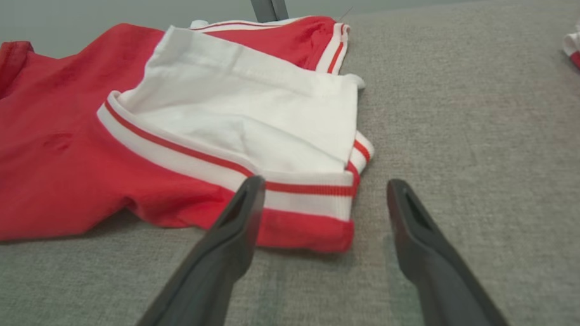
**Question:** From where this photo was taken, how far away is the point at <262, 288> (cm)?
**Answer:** 12.2

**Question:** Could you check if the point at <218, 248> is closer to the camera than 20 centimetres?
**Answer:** yep

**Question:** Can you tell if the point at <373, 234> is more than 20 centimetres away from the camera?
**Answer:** nope

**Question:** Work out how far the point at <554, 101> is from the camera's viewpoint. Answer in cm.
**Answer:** 14.8

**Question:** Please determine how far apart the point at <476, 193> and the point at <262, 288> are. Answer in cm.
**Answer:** 9.7

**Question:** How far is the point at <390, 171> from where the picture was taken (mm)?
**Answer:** 143

